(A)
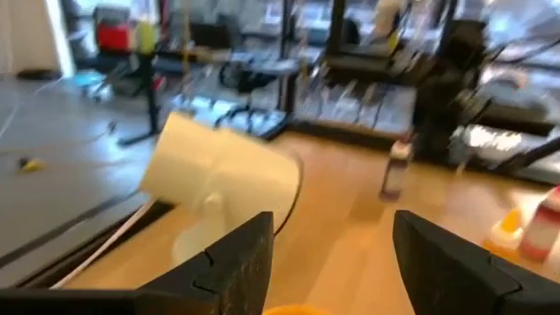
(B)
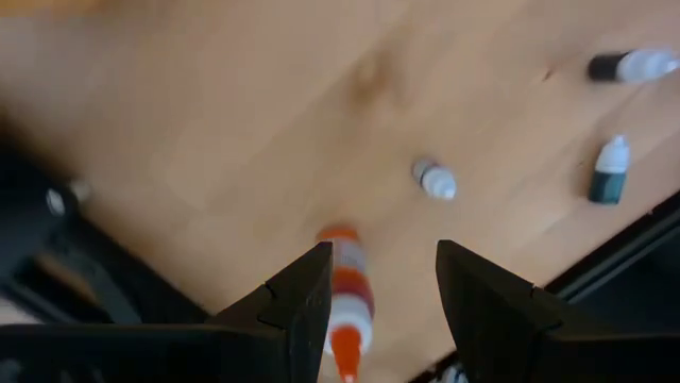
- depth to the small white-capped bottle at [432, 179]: 21.7 cm
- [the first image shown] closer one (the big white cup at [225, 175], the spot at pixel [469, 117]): The big white cup at [225, 175]
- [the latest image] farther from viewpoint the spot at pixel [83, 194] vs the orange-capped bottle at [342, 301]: The spot at pixel [83, 194]
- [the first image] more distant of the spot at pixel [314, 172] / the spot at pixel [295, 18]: The spot at pixel [295, 18]
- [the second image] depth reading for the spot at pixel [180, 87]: 20.8 cm
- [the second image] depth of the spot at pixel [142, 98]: 20.7 cm
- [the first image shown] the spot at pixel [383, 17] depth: 141.3 cm
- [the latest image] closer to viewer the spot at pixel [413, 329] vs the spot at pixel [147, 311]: The spot at pixel [147, 311]
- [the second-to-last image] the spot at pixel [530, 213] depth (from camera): 54.5 cm
